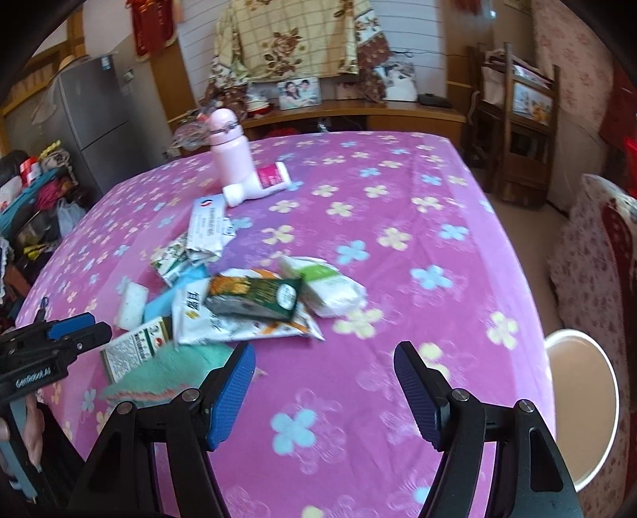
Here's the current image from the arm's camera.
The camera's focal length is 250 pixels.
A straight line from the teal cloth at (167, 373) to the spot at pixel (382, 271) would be 22.6cm long.
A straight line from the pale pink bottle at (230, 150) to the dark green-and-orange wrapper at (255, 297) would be 30.2cm long.
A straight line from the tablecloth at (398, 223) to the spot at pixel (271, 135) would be 136.8cm long.
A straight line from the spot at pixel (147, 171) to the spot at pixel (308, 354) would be 219.5cm long.
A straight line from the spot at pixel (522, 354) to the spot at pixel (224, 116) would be 51.0cm long.
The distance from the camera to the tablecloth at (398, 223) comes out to 30.8cm.
